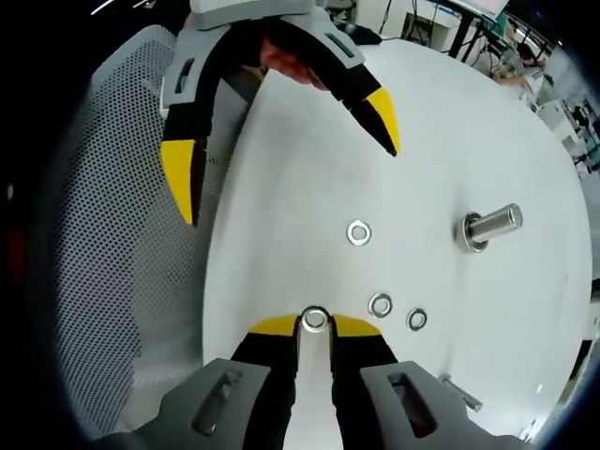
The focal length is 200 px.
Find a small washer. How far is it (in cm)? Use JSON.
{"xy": [357, 224], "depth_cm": 15.2}
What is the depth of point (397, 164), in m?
0.163
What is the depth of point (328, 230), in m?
0.153
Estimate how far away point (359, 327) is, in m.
0.089
